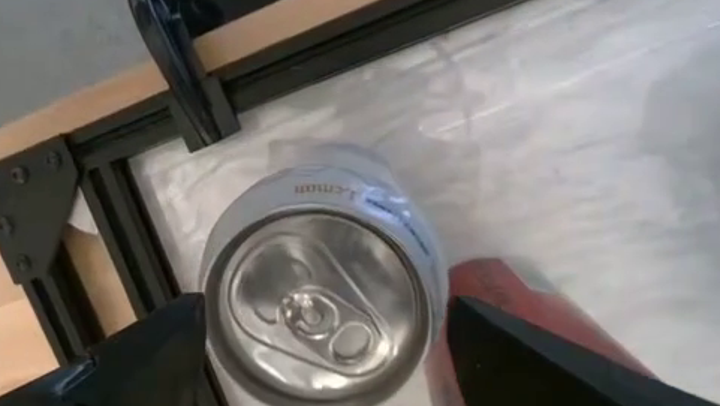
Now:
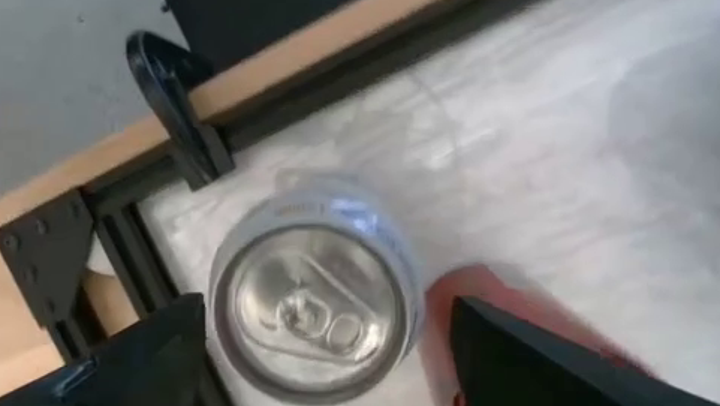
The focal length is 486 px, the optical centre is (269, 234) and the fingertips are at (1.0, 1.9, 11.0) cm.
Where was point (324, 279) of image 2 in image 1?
[336, 274]
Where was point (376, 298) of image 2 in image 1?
[393, 303]
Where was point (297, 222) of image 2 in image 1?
[311, 206]
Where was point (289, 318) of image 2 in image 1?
[291, 315]
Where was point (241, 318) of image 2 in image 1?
[236, 308]
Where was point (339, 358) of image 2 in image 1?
[342, 368]
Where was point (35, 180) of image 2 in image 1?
[17, 122]
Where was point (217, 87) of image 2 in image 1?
[226, 37]
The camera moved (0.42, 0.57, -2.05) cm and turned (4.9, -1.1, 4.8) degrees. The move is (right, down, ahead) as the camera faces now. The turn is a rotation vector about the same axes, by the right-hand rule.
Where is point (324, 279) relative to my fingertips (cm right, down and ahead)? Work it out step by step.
Same point in image 1: (336, 274)
Lens distortion: small
Without the rotation = (336, 274) rotated by (-4.9, 1.1, -4.8) degrees = (351, 310)
Parallax in y = 310 - 279 = 31 px
Pixels from centre = 310 - 234 = 76 px
Depth = (focal length · move down - pixels from centre · move ahead) / parallax = (486 · 0.57 - 76 · (-2.05)) / 31 = (277.02 - (-155.8)) / 31 = 432.82 / 31 = 14.0 cm
Right of the camera = (x - centre x) · depth / focal length = (324 - 269) · 14.0 / 486 = 1.6 cm
Down from the camera = (y - centre y) · depth / focal length = (279 - 234) · 14.0 / 486 = 1.3 cm
From the fingertips = (right, down, depth) - fingertips = (1.6, 1.3, 14.0) - (1.0, 1.9, 11.0) = (0.6, -0.6, 3.0) cm
Between the fingers? no
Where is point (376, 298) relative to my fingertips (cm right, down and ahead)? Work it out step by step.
Same point in image 1: (393, 303)
Lens distortion: small
Without the rotation = (393, 303) rotated by (-4.9, 1.1, -4.8) degrees = (412, 335)
Parallax in y = 335 - 298 = 37 px
Pixels from centre = 335 - 234 = 101 px
Depth = (focal length · move down - pixels from centre · move ahead) / parallax = (486 · 0.57 - 101 · (-2.05)) / 37 = (277.02 - (-207.05)) / 37 = 484.07 / 37 = 13.1 cm
Right of the camera = (x - centre x) · depth / focal length = (376 - 269) · 13.1 / 486 = 2.9 cm
Down from the camera = (y - centre y) · depth / focal length = (298 - 234) · 13.1 / 486 = 1.7 cm
From the fingertips = (right, down, depth) - fingertips = (2.9, 1.7, 13.1) - (1.0, 1.9, 11.0) = (1.9, -0.2, 2.1) cm
Between the fingers? no
